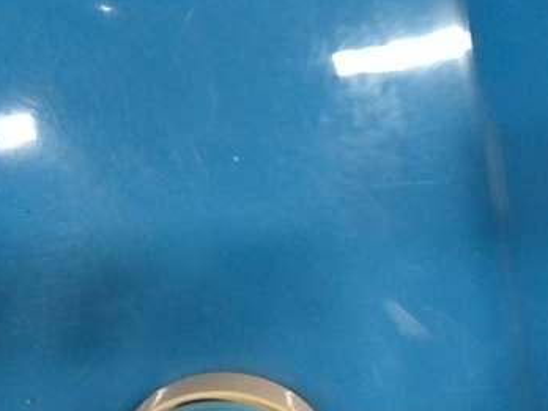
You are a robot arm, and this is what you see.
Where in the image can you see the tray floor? x=410, y=200
